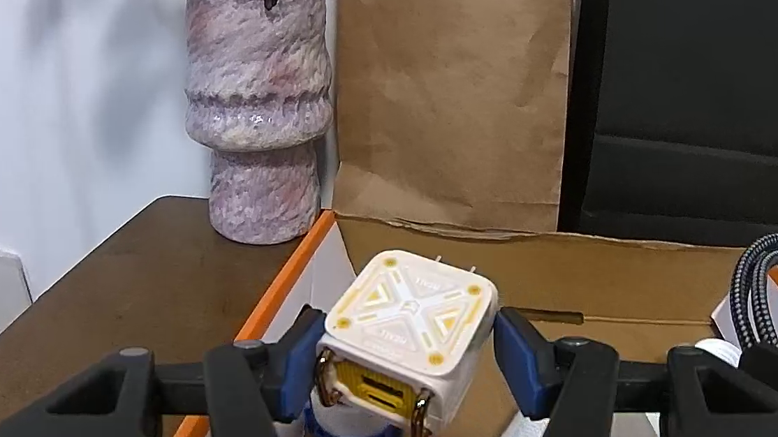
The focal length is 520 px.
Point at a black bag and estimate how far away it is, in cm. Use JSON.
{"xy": [716, 51], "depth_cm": 35.4}
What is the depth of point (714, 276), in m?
0.347
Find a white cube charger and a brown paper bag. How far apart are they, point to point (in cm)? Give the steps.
White cube charger: at (401, 341), depth ≈ 13.1 cm
Brown paper bag: at (452, 41), depth ≈ 42.8 cm
Offset across the image ≈ 16.9 cm
Depth offset = 42.8 − 13.1 = 29.7 cm
Distance = √(offset across the image² + depth offset²) = √(16.9² + 29.7²) = 34.2 cm
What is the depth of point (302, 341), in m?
0.122
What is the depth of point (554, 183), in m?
0.446
